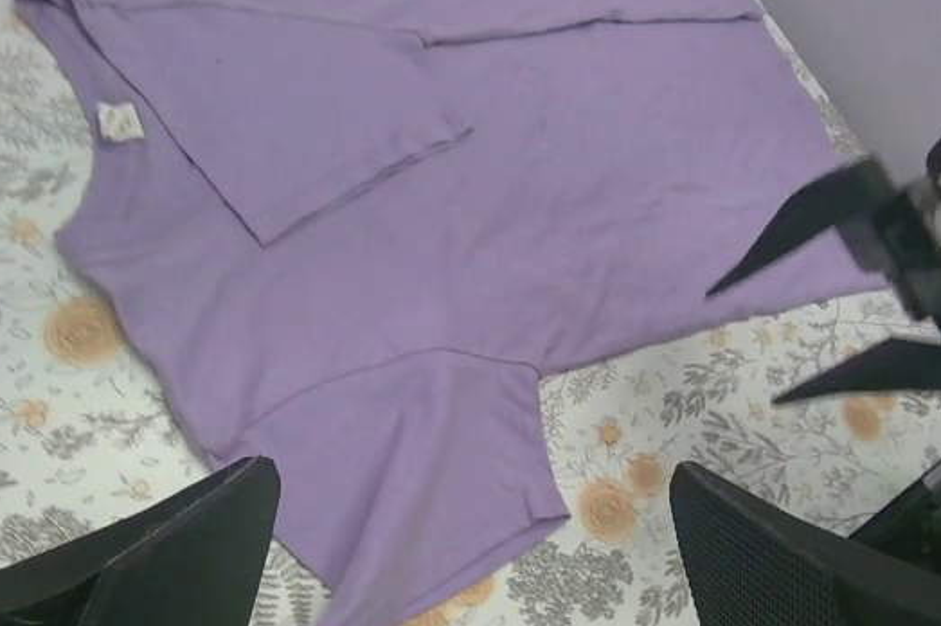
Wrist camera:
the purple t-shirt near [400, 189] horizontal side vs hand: Left.
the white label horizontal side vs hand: Left.
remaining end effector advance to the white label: 31.9 cm.
